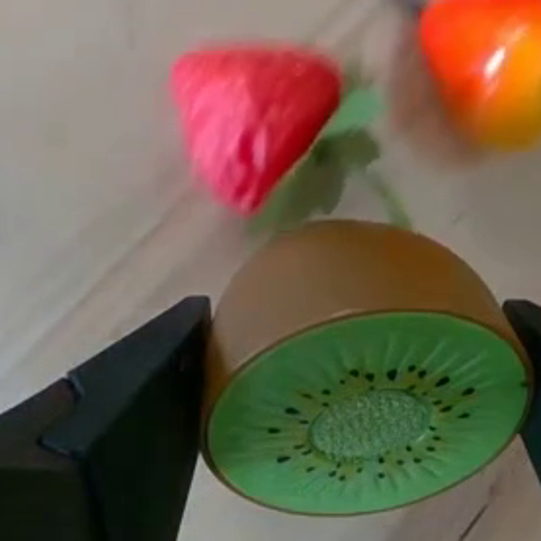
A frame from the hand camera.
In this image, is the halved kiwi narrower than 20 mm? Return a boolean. False
